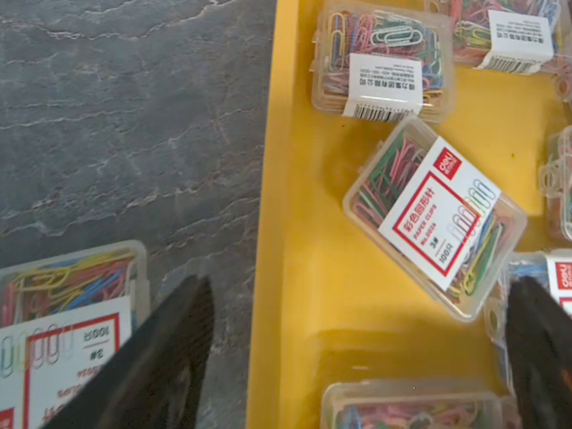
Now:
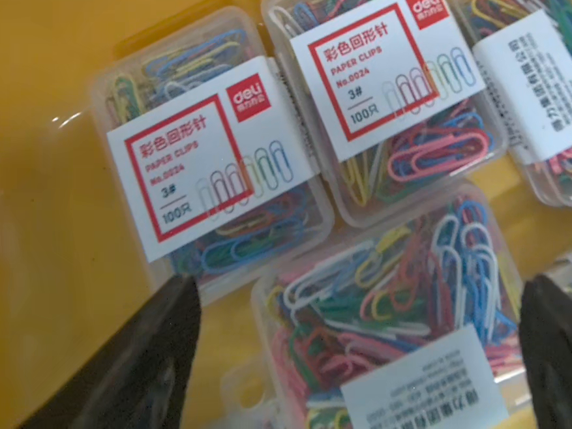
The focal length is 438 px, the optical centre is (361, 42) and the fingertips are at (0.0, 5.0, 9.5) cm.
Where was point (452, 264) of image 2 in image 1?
[540, 3]
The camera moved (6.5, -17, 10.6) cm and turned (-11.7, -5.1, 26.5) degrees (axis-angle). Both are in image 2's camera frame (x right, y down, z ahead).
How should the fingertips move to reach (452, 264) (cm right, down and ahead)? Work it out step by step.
Same point in image 1: (540, 3)
Lens distortion: small
With the camera's turn undone = (540, 3) rotated by (11.7, 5.1, -26.5) degrees = (536, -185)
Disparity in y = -185 - 264 = -449 px
Pixels from centre = -185 - 42 = -227 px
Depth = (focal length * move down - pixels from centre * move ahead) / disparity = (438 * (-17) - (-227) * 10.6) / (-449) = (-7446 - (-2406.2)) / (-449) = -5039.8 / (-449) = 11.2 cm
Right of the camera ≈ 2.3 cm
Down from the camera ≈ 5.3 cm
From the fingertips = (right, down, depth) - fingertips = (2.3, 5.3, 11.2) - (0.0, 5.0, 9.5) = (2.3, 0.3, 1.7) cm
If I closed now, would that point be between the fingertips? maybe
